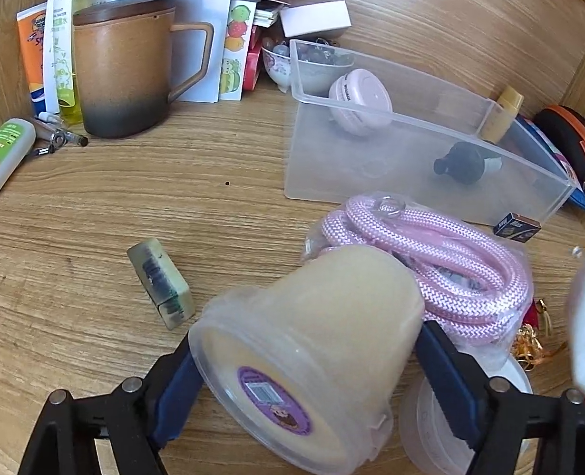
Input: Where along the depth axis is the mug, counting from the camera? Tell me briefly.
Output: Measured from the camera, the mug is 169 millimeters away.
Input: Point to the worktop, then give the depth in millimetres.
Output: (79, 225), 147 millimeters
Input: Point to a small block, then give the depth in millimetres.
Output: (160, 282), 110 millimeters
